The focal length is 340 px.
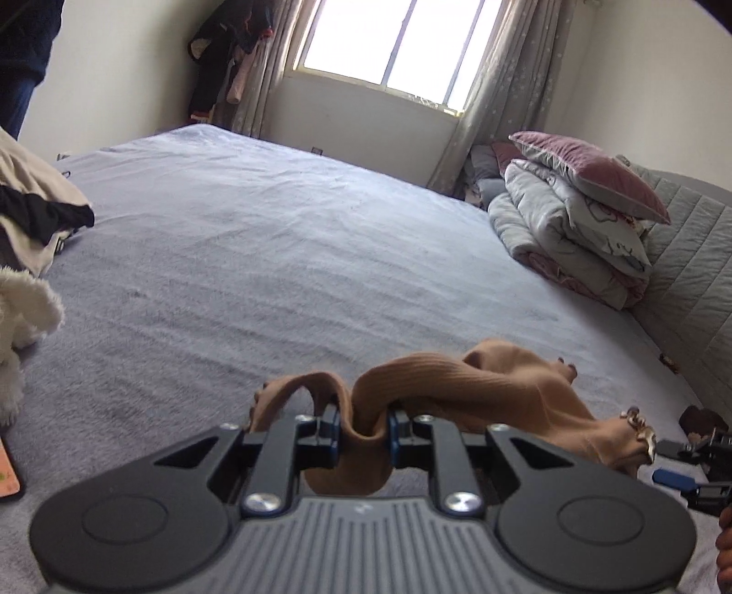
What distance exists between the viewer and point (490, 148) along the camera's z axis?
208.1 centimetres

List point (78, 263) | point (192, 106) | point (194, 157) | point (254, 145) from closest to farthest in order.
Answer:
point (78, 263), point (194, 157), point (254, 145), point (192, 106)

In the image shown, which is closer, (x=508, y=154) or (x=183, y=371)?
(x=183, y=371)

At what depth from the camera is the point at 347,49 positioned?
1.959m

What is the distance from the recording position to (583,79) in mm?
1642

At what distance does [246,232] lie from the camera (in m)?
0.556

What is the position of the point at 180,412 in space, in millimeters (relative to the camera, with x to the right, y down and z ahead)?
(-151, 76, 247)

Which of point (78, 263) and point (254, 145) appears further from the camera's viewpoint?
point (254, 145)

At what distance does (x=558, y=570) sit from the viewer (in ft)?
0.121

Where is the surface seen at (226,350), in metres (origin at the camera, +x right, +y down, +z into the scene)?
(-0.137, 0.030, 0.323)

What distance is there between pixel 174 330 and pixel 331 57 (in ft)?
8.576

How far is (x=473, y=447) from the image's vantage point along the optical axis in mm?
89

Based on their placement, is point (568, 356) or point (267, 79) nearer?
point (568, 356)

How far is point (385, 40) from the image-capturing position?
74.95 inches

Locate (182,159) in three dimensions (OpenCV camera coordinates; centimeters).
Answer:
(-55.5, -49.7, 86.1)

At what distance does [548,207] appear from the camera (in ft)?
2.943

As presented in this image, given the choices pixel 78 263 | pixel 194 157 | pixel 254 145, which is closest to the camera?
pixel 78 263

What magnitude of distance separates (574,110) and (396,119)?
1.363 metres

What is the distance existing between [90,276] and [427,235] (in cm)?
75.9

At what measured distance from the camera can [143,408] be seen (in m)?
0.234

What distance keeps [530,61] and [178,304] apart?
2688mm

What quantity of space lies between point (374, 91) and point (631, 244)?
2.059 m

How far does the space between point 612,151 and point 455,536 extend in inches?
86.50
